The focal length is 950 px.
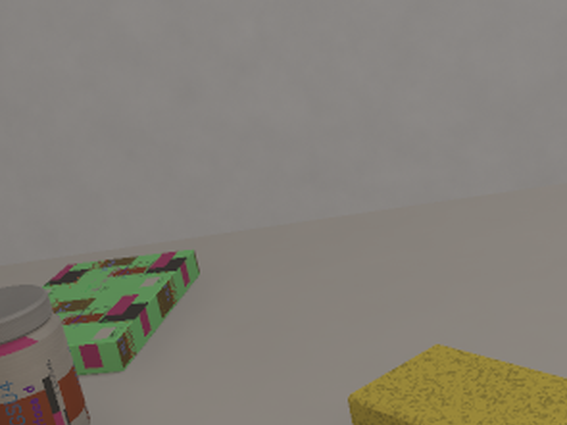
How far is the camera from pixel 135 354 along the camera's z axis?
2.242 ft

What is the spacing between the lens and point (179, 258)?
0.81 metres

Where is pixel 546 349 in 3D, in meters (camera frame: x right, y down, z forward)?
(0.159, 0.083, 0.571)

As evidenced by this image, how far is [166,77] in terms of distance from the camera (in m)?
1.15

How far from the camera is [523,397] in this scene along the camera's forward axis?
46.4 cm

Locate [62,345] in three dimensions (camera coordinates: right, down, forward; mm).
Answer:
(-132, 79, 557)

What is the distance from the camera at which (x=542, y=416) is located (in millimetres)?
443

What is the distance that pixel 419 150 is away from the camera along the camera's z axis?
1.13 meters

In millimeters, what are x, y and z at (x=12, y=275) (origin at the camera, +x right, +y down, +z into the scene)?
(-274, 65, 951)

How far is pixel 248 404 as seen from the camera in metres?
0.57

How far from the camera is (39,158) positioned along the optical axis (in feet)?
3.94

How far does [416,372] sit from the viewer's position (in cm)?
51.2
